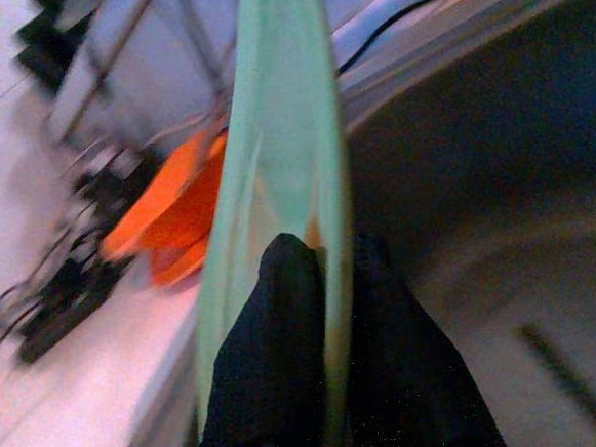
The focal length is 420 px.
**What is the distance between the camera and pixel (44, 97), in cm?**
73.7 cm.

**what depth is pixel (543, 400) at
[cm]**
27.3 cm.

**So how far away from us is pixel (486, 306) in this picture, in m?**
0.343 m.

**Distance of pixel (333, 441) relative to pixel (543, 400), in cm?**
27.4 cm.

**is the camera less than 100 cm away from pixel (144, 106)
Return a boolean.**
True

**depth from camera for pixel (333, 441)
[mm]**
63 mm.

